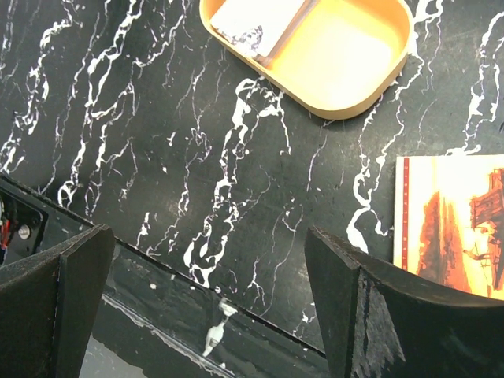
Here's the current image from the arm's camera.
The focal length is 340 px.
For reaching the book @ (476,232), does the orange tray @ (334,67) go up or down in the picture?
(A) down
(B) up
(A) down
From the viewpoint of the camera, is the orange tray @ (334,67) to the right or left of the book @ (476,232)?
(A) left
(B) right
(A) left
